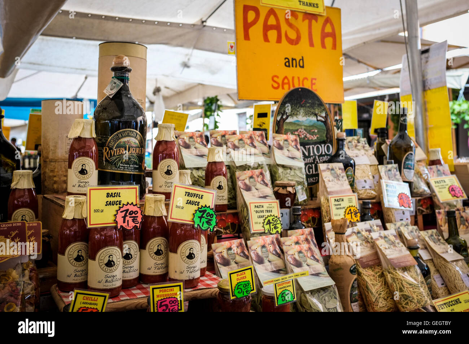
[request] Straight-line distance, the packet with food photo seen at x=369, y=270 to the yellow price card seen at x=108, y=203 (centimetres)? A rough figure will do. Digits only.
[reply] 73
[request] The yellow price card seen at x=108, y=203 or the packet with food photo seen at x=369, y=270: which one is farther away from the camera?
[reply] packet with food photo
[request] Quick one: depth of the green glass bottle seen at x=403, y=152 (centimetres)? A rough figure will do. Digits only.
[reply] 158
